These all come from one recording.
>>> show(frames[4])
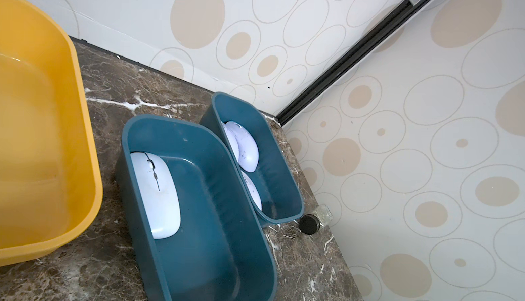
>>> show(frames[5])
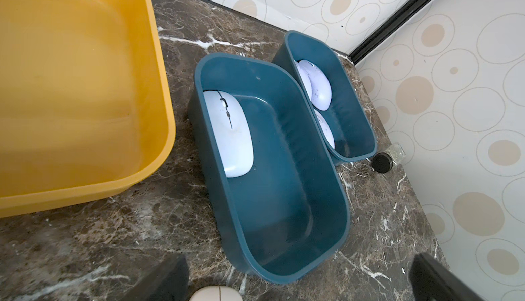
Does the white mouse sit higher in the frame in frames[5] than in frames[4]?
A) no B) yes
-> B
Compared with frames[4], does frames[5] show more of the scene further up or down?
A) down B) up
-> A
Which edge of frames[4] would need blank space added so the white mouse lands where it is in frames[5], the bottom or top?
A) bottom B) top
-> A
